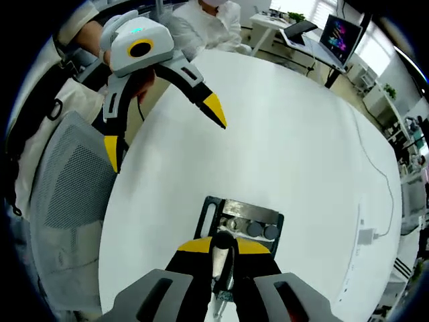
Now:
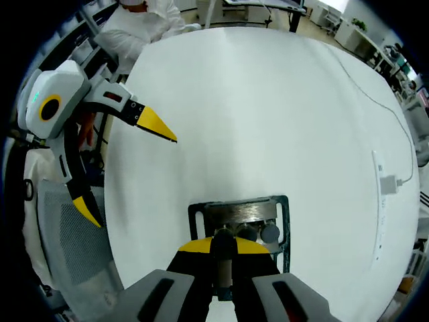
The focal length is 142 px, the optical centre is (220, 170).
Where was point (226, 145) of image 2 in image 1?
[250, 160]
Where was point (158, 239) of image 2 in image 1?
[162, 214]
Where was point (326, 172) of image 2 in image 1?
[318, 208]
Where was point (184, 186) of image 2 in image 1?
[205, 178]
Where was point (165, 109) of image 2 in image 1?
hidden
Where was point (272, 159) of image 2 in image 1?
[280, 183]
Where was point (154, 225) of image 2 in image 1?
[163, 201]
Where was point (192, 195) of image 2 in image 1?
[209, 187]
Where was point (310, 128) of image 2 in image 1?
[315, 170]
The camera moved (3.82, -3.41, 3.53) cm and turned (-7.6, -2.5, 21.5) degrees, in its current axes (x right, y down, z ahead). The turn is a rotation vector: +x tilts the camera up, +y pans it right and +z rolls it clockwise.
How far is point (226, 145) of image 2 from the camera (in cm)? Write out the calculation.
Match in image 1: (250, 160)
Lens distortion: small
Without the rotation = (250, 160) rotated by (7.6, 2.5, -21.5) degrees = (248, 129)
Shift in x = 248 - 226 = 22 px
Pixels from centre = 248 - 220 = 28 px
Depth = (focal length · move right - pixels from centre · move ahead) / shift = (142 · 3.82 - 28 · 3.53) / 22 = (542.44 - 98.84) / 22 = 443.6 / 22 = 20.2 cm
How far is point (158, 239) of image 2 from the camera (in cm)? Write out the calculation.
Match in image 1: (162, 214)
Lens distortion: too large to triangulate
Depth by eye ≈ 18.5 cm
